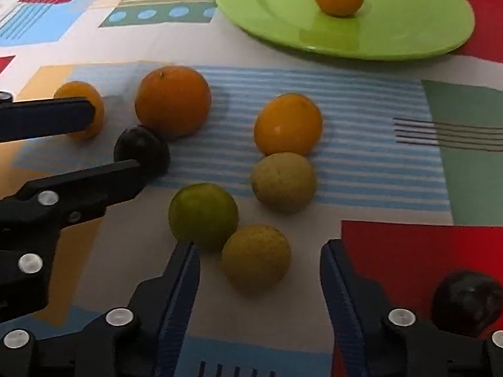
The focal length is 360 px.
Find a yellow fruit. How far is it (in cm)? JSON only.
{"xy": [255, 255], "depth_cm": 12.4}
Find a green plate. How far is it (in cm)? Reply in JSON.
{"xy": [414, 16], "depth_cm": 25.7}
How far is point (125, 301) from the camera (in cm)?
13.3
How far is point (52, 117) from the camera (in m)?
0.15
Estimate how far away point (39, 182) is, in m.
0.11
